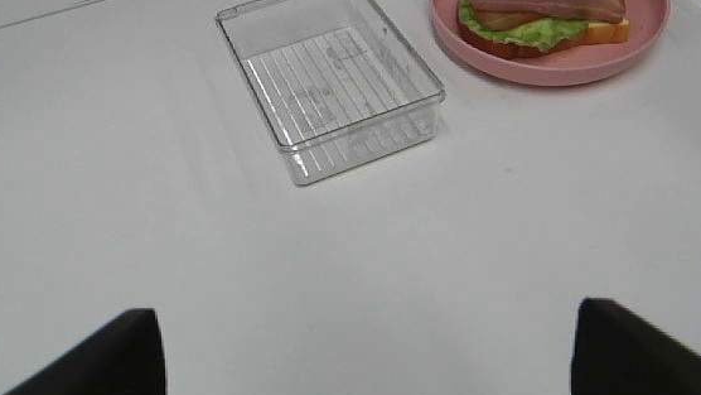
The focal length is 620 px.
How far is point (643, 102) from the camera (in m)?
0.51
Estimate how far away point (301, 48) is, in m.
0.59
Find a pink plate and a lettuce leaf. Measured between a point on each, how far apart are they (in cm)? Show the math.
Pink plate: pixel (595, 62), depth ≈ 54.0 cm
Lettuce leaf: pixel (545, 33), depth ≈ 53.5 cm
Gap across the image ≈ 5.1 cm
Depth gap = 54.0 - 53.5 = 0.5 cm
Straight-line distance = √(gap across the image² + depth gap²) = √(5.1² + 0.5²) = 5.1 cm
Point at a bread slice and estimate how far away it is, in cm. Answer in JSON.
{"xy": [600, 33], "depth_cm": 54.8}
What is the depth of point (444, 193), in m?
0.46
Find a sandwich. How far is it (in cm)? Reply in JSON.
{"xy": [531, 9], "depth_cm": 54.9}
